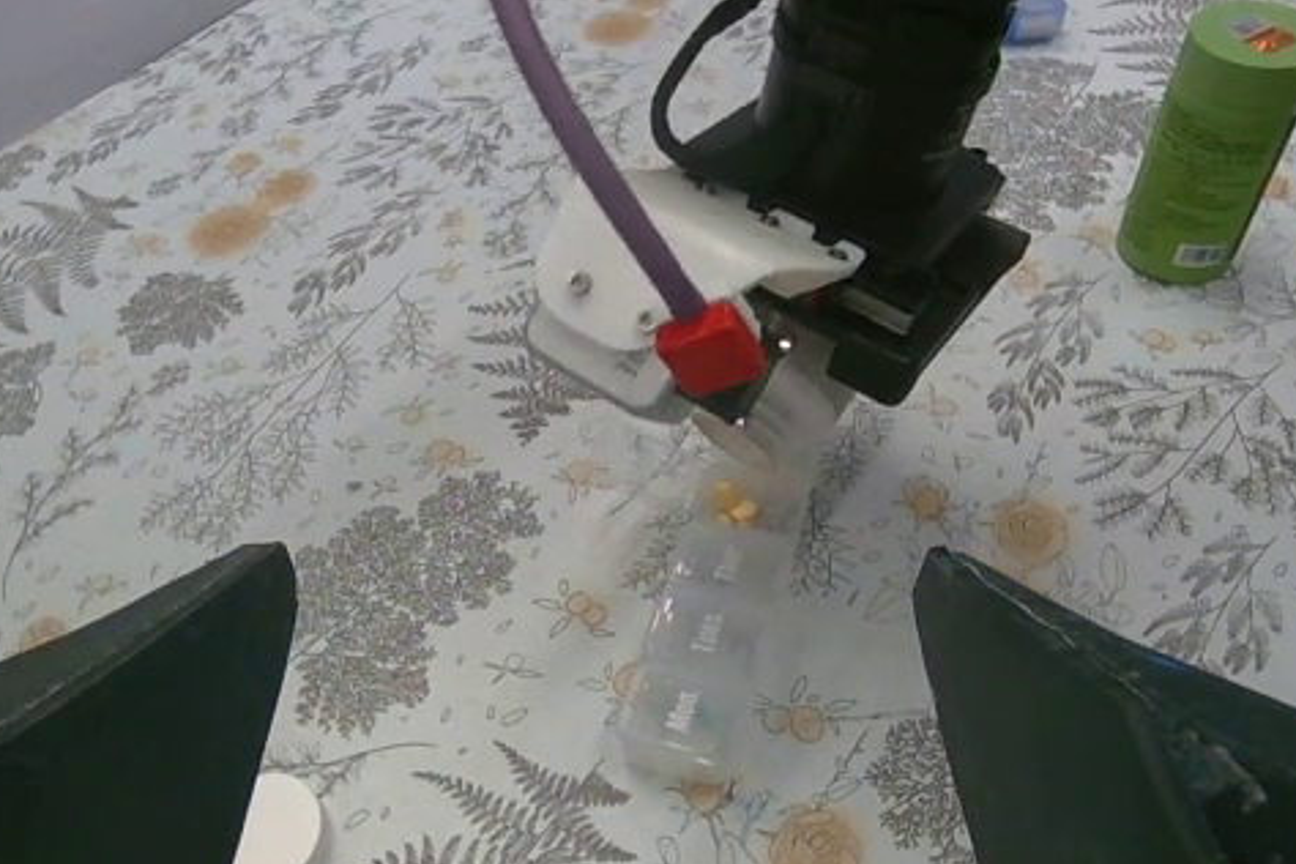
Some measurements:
Tell me how wide the bottle located at x=1253, y=53 is. No need to be exact. Answer in a sentence.
That'd be about 48 millimeters.

Checking: how far is the white round cap located at x=282, y=846 from the bottle located at x=1253, y=53? No need to be exact. Tell me briefly.
Somewhere around 440 millimeters.

Quick one: the bottle located at x=1253, y=53 or the white round cap, which is farther out from the camera? Tell me briefly.
The bottle, I'd say.

